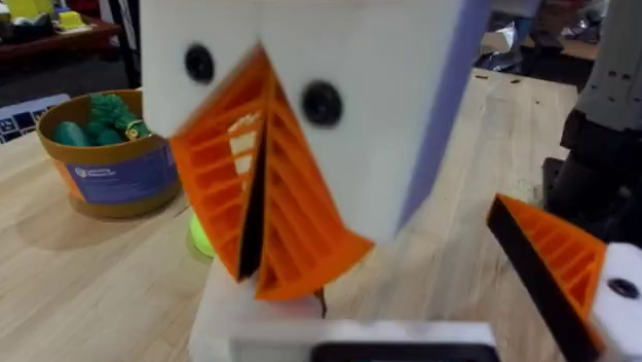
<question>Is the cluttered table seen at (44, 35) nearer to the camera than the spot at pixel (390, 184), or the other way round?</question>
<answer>the spot at pixel (390, 184)</answer>
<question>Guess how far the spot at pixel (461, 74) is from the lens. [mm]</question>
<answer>approximately 88mm</answer>
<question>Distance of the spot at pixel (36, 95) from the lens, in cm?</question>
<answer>approximately 277.0cm</answer>
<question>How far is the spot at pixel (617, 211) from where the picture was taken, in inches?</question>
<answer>approximately 16.6in</answer>
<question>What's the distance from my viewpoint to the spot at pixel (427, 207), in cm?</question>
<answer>approximately 45.7cm</answer>
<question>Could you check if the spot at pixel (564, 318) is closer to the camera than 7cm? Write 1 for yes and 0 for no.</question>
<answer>0</answer>
